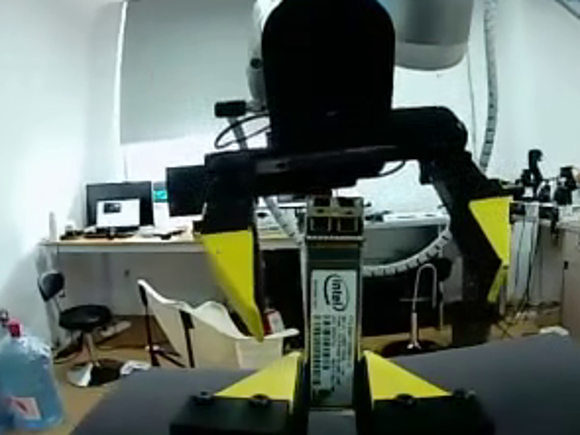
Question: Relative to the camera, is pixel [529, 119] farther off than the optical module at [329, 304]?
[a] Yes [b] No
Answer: a

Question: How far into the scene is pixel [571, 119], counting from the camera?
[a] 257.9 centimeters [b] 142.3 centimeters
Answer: a

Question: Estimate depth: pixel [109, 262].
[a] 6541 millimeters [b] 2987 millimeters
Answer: b

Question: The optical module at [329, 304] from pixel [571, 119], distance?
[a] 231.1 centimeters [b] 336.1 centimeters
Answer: b

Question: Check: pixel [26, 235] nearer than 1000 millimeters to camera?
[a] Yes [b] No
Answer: b

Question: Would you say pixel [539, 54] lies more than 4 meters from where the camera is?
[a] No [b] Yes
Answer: a

